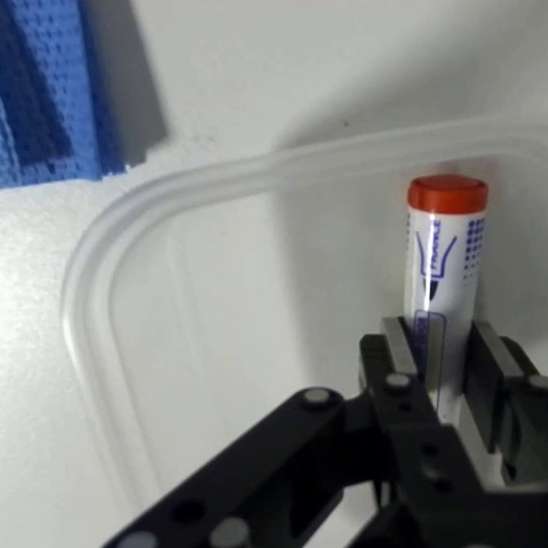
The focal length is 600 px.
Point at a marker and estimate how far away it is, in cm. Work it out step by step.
Pixel: (445, 197)
Opposite edges: (429, 385), (449, 175)
Size in the image = sqrt((449 - 429)**2 + (385 - 175)**2) = 211 px
True size ~ 5.7 cm
Distance = focal length * true size / size in the image = 600 * 5.7 / 211 = 16.2 cm
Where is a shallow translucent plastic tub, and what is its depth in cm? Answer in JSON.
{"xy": [234, 274], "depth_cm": 19.2}
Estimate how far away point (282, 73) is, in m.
0.16
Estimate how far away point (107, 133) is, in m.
0.17
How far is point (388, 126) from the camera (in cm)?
16.8
